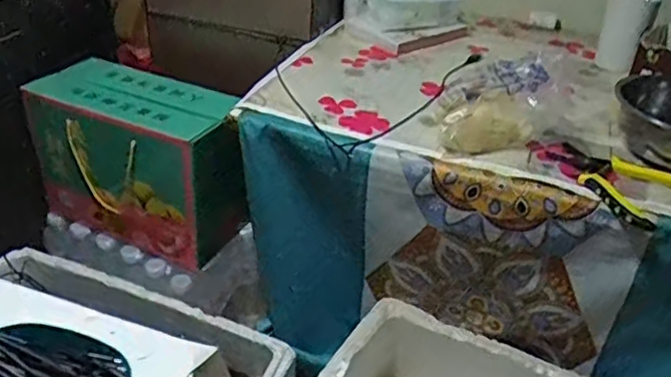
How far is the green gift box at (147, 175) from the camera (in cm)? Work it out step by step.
Endpoints: (39, 162), (242, 162)
Actual span ~ 33.7 cm
Span in pixels = 242 - 39 = 203 px
Focal length ~ 630 px
Distance = focal length * actual span / span in pixels = 630 * 33.7 / 203 = 104.6 cm
